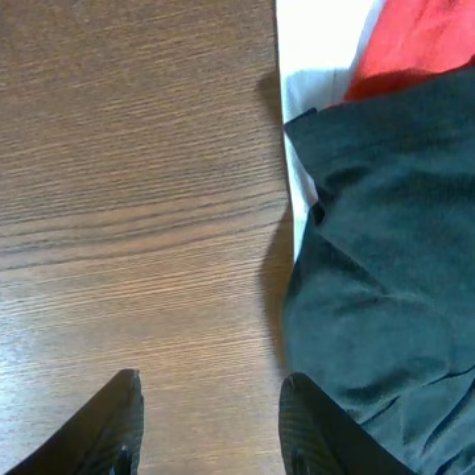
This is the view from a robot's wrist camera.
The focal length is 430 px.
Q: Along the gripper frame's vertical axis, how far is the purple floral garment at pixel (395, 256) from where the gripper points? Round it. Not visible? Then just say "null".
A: null
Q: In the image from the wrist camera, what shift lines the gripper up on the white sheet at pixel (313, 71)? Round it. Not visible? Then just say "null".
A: 0.05 m right, 0.06 m up
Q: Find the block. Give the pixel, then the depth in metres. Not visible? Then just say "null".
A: null
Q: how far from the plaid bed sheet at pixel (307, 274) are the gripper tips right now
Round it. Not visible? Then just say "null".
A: null
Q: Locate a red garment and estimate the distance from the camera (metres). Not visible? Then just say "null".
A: (451, 41), 0.19 m
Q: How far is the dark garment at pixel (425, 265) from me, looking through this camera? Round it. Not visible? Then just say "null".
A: 0.20 m
